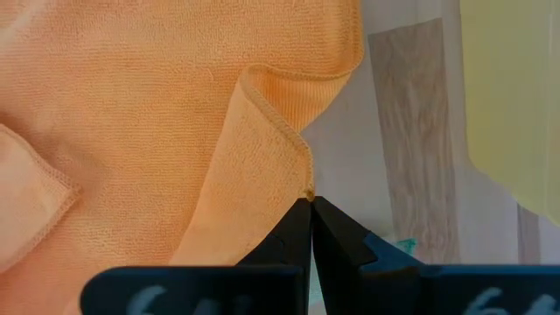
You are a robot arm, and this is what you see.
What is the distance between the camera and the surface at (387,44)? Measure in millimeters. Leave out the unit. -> 176
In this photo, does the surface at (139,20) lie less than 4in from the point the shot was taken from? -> Nope
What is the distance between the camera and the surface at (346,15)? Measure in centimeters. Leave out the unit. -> 16.9
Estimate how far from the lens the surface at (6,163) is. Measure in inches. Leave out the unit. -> 7.5
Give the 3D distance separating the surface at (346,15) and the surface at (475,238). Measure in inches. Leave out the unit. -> 7.3
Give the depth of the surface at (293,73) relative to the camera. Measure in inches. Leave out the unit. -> 6.8
